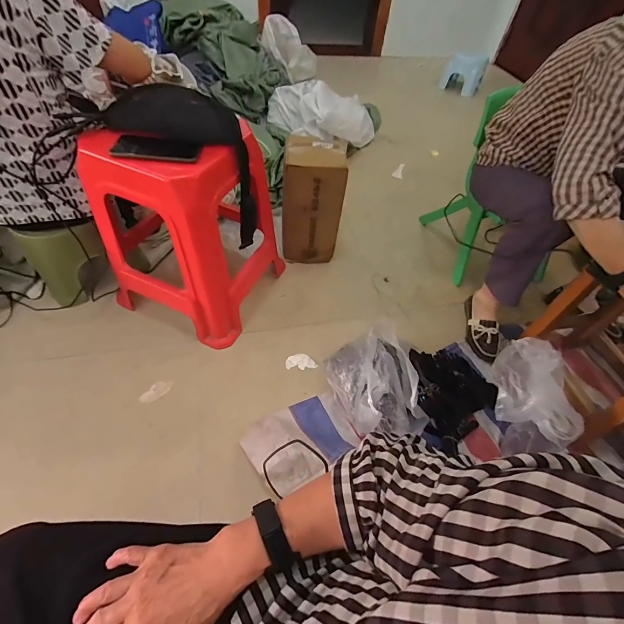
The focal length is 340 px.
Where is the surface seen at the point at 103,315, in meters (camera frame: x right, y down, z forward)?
(-0.627, 0.011, 1.012)

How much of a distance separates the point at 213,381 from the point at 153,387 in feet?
0.510

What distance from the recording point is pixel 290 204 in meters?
1.042

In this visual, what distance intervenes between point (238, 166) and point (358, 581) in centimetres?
76.9

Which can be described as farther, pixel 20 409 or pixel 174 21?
pixel 174 21

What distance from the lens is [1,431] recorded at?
0.818m

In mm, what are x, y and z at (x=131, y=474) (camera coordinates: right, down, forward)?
(-417, 375, 778)

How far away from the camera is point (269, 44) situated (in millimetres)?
2101

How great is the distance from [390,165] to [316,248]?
3.284 feet

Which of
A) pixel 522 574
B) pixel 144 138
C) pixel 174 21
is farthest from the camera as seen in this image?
pixel 174 21

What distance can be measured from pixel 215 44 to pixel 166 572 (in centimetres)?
221.1

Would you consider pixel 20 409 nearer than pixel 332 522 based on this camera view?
No

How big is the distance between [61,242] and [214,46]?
1.410 m

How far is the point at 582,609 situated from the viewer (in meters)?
0.141

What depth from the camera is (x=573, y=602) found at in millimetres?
144

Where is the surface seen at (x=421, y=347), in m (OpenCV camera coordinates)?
(0.354, 0.114, 1.088)

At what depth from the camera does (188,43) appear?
6.137ft

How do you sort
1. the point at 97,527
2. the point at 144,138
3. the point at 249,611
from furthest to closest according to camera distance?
the point at 144,138 → the point at 97,527 → the point at 249,611

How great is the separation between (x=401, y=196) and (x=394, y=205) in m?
0.060

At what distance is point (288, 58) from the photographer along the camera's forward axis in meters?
2.197

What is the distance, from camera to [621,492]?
166mm

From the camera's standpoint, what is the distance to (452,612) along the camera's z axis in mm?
171

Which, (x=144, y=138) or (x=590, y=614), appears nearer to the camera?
(x=590, y=614)
